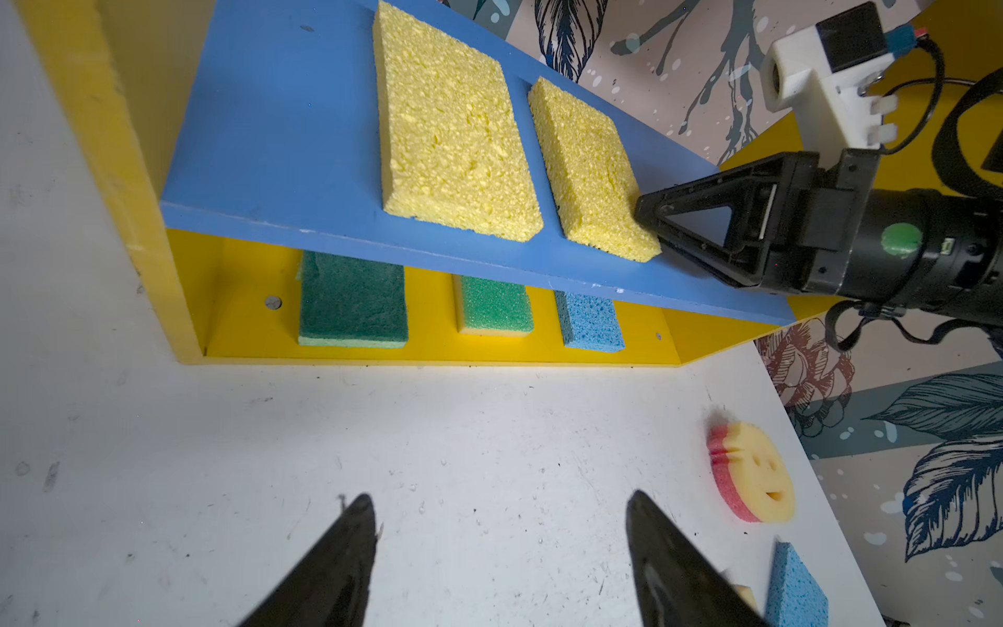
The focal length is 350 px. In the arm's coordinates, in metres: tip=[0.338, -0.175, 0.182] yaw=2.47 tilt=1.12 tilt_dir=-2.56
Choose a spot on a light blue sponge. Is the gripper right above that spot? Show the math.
Light blue sponge: pixel (591, 323)
Going straight down, the gripper lands at: (353, 527)
Offset right in the picture: about 0.201 m
Offset up in the picture: about 0.176 m
Picture right, in the arm's axes = (cos(yaw), sin(yaw)) = (cos(2.47), sin(2.47)) = (-0.783, 0.622)
Picture up, in the arm's axes = (-sin(yaw), cos(yaw)) = (-0.622, -0.783)
Move = offset right * picture right + offset up * picture up = 0.201 * (-0.783, 0.622) + 0.176 * (-0.622, -0.783) = (-0.267, -0.013) m
New position = tip + move = (0.338, -0.175) + (-0.267, -0.013) = (0.071, -0.188) m
Length of the move = sqrt((-0.267)^2 + (-0.013)^2) = 0.267 m
Lined up (within 0.02 m)? 0.267 >= 0.02, so no
